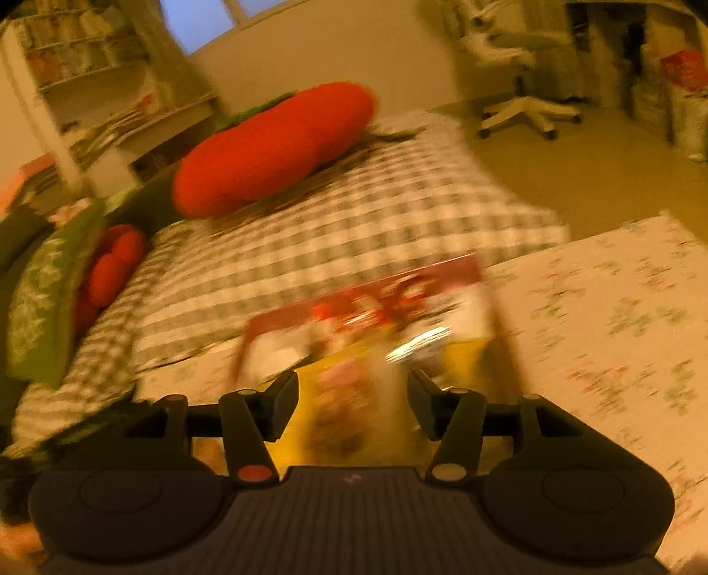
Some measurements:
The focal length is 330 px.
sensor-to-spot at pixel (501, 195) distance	33 centimeters.
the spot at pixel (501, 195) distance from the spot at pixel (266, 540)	38 centimeters.
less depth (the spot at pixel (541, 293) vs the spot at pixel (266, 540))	The spot at pixel (266, 540).
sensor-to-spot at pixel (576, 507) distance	4 centimeters.
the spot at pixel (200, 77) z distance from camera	155 centimeters.
